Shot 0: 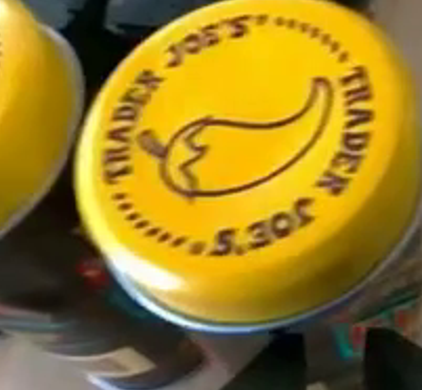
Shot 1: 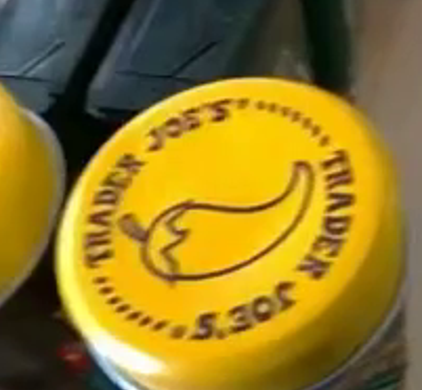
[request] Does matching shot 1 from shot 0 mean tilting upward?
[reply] yes
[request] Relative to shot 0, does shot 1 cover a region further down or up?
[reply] up
